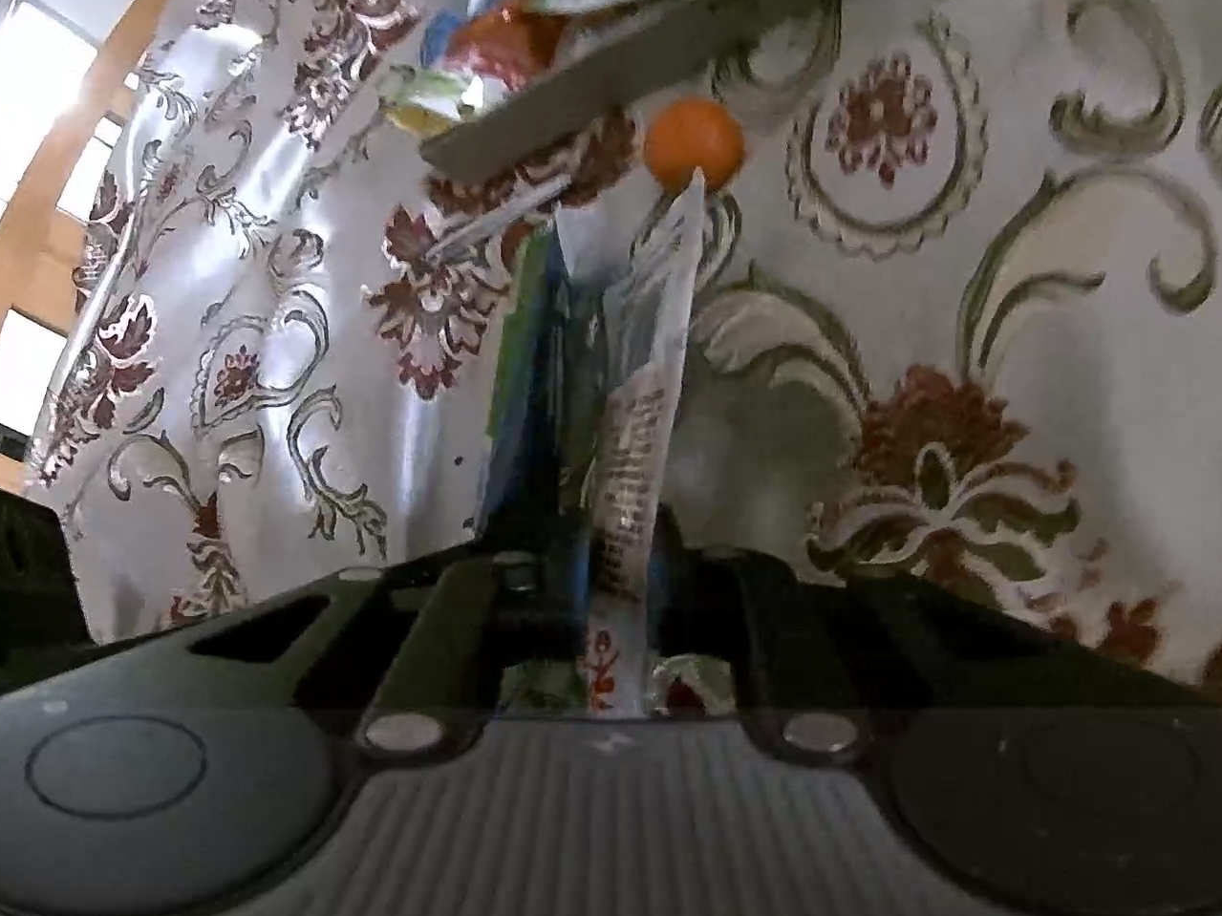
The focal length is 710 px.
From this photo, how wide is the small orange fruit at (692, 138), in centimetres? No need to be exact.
3

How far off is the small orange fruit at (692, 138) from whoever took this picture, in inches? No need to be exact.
9

